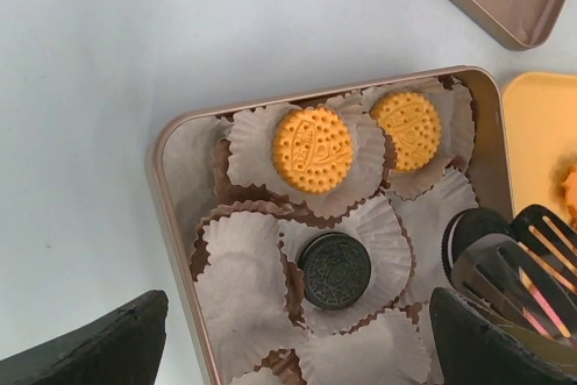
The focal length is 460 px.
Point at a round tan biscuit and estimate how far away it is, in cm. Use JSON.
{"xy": [408, 119], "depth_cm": 26.9}
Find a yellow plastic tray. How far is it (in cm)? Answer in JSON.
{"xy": [556, 113], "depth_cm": 33.2}
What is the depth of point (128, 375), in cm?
11.6
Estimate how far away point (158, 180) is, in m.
0.18
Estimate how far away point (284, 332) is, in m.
0.25
